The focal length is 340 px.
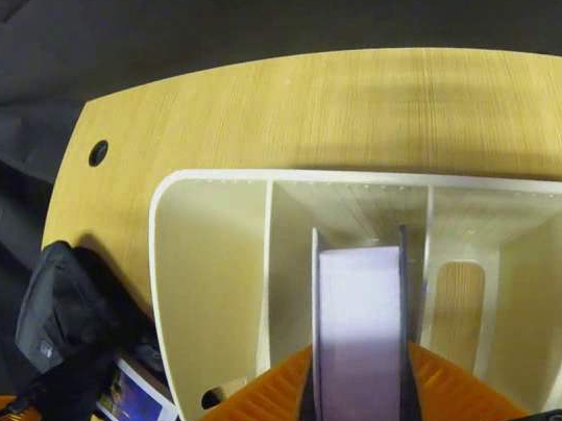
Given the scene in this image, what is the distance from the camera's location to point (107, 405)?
36.5 centimetres

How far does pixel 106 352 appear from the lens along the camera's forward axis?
13.68 inches

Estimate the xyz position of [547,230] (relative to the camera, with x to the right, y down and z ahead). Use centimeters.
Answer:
(15.8, 1.4, 15.4)

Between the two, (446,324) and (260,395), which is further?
(446,324)

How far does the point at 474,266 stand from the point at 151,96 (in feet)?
1.80

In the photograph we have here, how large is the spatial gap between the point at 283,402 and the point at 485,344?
24.7cm

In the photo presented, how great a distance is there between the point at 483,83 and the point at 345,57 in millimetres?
172

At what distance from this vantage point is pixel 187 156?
17.37 inches

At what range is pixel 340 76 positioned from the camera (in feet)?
1.23

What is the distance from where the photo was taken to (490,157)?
284mm

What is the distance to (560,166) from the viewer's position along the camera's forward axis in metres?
0.25

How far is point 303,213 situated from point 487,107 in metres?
0.26

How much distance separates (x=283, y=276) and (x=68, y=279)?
15.24 inches

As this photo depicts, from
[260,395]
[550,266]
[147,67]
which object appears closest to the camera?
[260,395]

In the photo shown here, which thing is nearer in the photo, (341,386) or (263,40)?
(341,386)

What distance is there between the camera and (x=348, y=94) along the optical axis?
36.4cm

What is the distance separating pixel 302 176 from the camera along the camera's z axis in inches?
6.14

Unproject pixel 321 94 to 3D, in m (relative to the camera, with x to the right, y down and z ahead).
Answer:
(0.044, -0.158, 0.379)

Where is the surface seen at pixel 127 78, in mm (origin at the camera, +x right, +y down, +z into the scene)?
(-277, -251, 495)

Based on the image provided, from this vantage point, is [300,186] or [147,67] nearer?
[300,186]

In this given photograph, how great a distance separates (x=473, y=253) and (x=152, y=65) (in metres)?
0.52

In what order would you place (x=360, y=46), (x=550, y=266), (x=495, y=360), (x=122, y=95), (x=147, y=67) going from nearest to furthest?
(x=550, y=266), (x=495, y=360), (x=360, y=46), (x=147, y=67), (x=122, y=95)

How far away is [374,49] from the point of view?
1.187 feet
